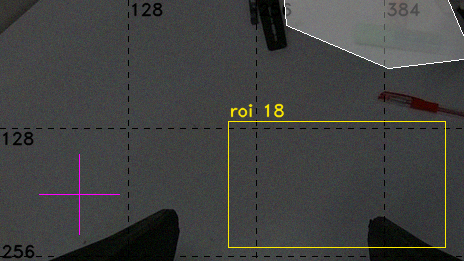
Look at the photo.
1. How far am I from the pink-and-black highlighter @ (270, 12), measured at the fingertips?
0.377 m
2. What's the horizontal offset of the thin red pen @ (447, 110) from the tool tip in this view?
0.184 m to the right
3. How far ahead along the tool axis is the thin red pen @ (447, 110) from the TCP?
0.240 m
